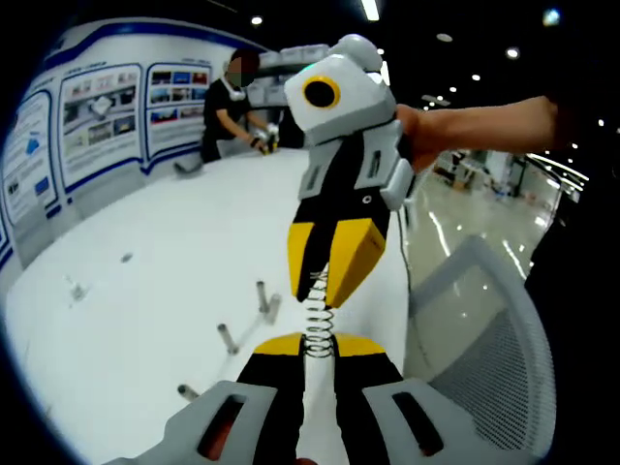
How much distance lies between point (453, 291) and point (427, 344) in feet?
0.311

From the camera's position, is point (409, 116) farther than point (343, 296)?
Yes

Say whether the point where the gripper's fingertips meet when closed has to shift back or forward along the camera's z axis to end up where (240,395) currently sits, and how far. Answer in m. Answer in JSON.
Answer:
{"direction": "back", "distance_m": 0.067}

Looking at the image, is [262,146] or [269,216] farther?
[262,146]

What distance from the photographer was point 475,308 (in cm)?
21.6

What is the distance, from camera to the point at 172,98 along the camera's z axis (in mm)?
1475

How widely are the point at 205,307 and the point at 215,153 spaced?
1347 millimetres

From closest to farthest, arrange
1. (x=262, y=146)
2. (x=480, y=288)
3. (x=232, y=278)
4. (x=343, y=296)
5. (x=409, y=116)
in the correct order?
(x=343, y=296) < (x=409, y=116) < (x=480, y=288) < (x=232, y=278) < (x=262, y=146)

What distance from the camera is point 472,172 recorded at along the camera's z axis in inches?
162.76

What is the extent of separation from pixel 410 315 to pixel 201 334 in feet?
1.137

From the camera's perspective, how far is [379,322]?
28.7 centimetres

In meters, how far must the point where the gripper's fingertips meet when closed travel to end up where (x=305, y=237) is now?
0.059

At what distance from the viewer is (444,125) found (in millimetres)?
158

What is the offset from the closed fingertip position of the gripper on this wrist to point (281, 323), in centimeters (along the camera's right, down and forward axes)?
(-4.9, 6.6, 16.2)

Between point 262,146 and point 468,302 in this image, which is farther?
point 262,146

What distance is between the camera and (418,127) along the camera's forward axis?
0.499 feet

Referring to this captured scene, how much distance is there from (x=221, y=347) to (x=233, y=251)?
22.5 centimetres

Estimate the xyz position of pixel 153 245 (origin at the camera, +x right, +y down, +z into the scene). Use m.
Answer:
(-0.394, 0.021, 0.397)

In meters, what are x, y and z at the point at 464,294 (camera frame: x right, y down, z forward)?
(0.232, 0.087, 0.244)

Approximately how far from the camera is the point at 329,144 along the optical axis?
0.158 meters

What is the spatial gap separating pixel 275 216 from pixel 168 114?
217.8 cm

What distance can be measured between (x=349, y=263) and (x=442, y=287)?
0.282 metres

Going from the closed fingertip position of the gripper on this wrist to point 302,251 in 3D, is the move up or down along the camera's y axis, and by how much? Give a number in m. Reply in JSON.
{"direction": "up", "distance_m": 0.050}

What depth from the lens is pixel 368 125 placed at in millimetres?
132

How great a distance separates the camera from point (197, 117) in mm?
1924

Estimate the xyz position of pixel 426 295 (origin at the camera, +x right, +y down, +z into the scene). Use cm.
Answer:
(19.8, 10.2, 31.0)

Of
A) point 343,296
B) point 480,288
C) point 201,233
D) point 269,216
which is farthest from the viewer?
point 269,216
